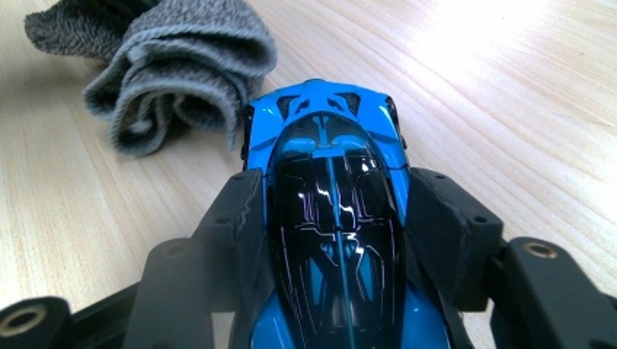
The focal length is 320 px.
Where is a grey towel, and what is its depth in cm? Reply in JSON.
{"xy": [191, 63], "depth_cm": 13.0}
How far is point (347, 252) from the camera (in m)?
0.081
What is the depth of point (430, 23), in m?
0.212
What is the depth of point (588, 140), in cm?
15.2
